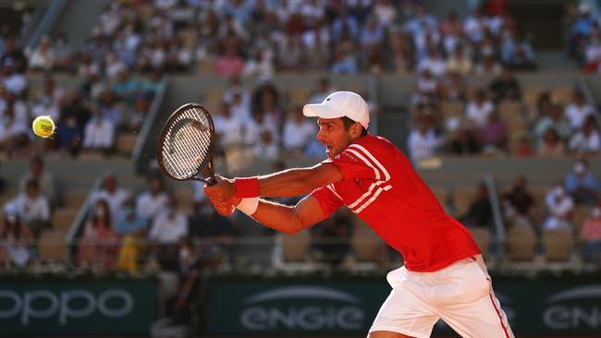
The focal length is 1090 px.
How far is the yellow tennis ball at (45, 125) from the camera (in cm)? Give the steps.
Endpoints: (31, 127), (56, 127)
Physical span ≈ 14.9 cm
Span in pixels = 56 - 31 = 25 px
Depth = focal length × physical span / span in pixels = 1090 × 14.9 / 25 = 649.6 cm
